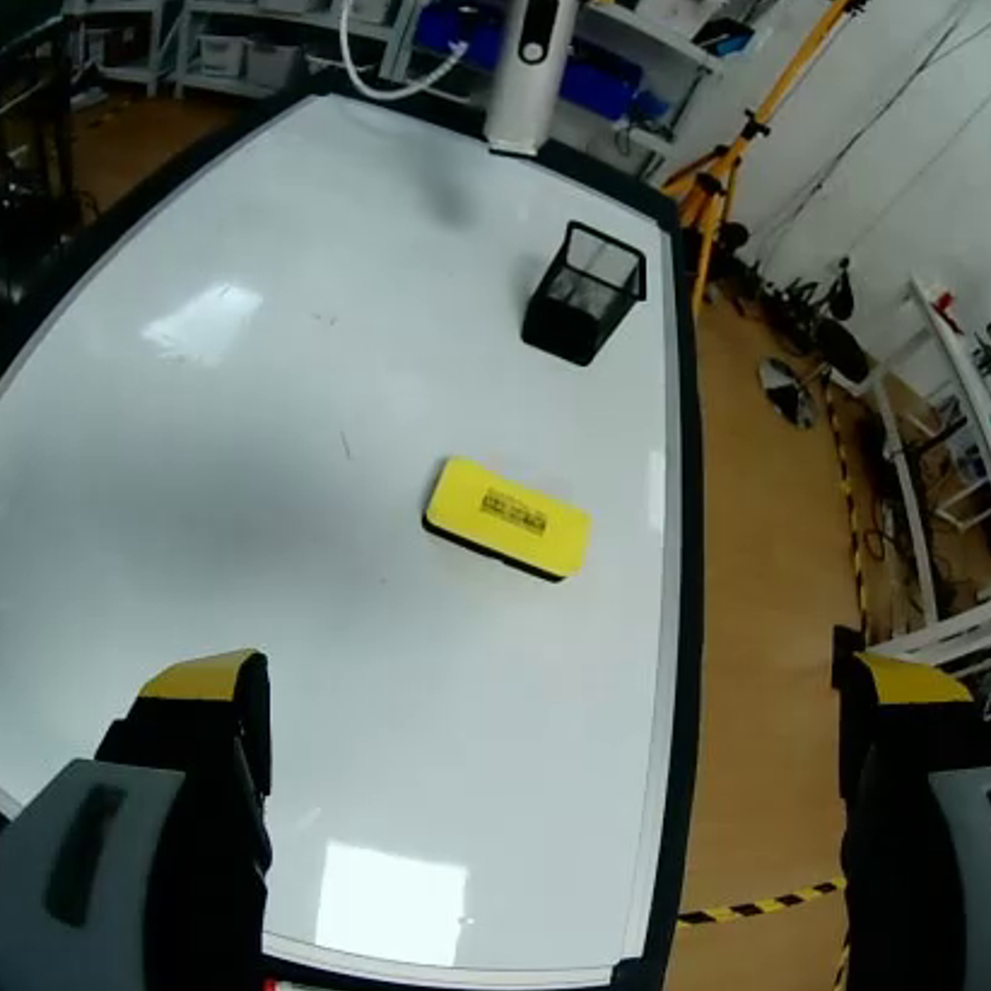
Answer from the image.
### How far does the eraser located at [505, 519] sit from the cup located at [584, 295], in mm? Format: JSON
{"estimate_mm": 199}

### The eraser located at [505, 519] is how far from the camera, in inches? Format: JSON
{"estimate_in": 13.1}

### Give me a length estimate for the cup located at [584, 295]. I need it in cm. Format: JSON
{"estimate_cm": 12.4}

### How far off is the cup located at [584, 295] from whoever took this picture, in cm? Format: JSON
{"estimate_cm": 41.0}

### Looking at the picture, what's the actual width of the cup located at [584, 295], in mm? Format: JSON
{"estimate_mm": 76}

